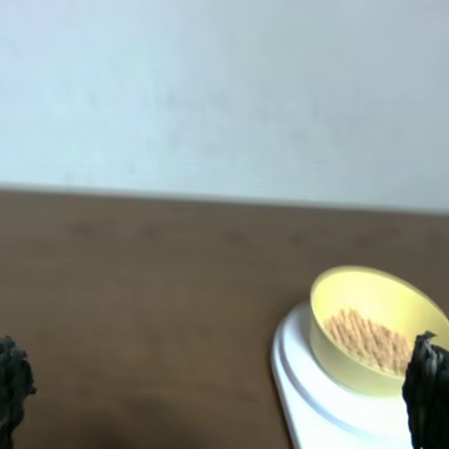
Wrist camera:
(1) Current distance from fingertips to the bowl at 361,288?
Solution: 12.3 inches.
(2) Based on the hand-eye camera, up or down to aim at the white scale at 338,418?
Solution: Down.
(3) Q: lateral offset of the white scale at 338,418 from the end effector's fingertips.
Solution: Right by 3.5 inches.
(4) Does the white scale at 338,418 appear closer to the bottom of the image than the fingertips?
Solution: Yes.
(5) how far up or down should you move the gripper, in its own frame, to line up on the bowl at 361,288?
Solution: Down by 5.8 inches.
